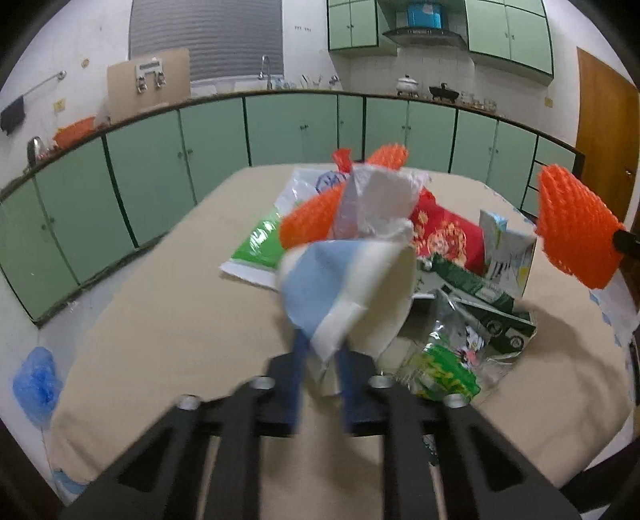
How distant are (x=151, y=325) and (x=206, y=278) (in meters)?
0.068

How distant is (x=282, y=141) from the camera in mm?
1557

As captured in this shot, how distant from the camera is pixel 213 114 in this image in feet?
3.635

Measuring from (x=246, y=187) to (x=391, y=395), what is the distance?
0.406 meters

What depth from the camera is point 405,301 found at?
123 millimetres

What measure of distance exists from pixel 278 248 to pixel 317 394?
5.43 inches

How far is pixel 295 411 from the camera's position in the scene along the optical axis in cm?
6.8

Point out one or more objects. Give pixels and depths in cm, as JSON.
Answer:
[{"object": "white bag", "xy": [320, 180], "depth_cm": 27.8}, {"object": "red packet", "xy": [444, 236], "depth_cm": 19.0}, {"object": "beige table", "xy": [168, 320], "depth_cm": 16.9}]

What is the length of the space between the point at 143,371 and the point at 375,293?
6.53 inches

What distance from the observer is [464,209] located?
32.5 centimetres

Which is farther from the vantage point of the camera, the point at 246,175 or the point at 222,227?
the point at 246,175

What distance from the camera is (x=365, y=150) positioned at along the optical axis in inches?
90.39

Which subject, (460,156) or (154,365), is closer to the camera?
(154,365)

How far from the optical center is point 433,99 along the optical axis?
1753 mm

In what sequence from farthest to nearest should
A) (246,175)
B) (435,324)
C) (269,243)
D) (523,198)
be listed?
(523,198) → (246,175) → (269,243) → (435,324)

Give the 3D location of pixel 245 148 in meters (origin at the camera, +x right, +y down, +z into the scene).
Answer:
(-0.484, -0.800, 1.390)

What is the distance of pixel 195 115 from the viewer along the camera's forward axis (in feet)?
3.391

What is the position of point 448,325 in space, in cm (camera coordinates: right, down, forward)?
(6.9, 2.9, 11.8)
